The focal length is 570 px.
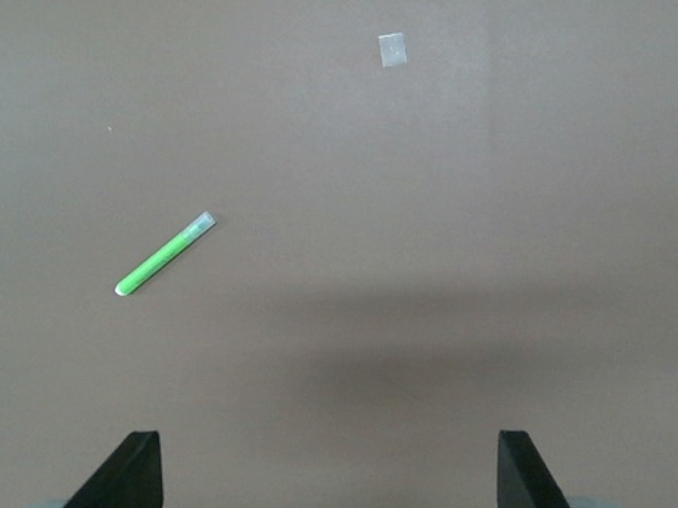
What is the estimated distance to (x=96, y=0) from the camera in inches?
22.70

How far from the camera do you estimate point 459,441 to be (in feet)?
1.970

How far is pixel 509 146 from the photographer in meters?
0.542

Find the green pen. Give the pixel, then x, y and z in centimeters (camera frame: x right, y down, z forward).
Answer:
(164, 256), at (-18.3, 0.3, 60.9)

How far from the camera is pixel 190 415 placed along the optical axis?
2.103 ft

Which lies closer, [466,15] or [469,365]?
[466,15]

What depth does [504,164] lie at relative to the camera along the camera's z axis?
0.545 meters

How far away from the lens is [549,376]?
575 mm

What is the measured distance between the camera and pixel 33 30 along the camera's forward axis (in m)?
0.592

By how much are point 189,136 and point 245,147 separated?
0.197 feet

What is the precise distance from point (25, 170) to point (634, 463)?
70.7 centimetres

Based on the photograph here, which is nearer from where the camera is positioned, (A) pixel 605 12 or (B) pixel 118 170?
(A) pixel 605 12

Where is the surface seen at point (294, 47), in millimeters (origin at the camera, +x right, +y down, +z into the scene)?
(-44, -203, 555)

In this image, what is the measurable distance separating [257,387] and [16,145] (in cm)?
36.4

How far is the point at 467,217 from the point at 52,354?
0.479 meters

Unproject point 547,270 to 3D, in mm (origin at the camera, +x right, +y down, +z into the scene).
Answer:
(207, 16, 557)

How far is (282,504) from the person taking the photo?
0.643 meters

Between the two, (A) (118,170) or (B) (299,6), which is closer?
(B) (299,6)
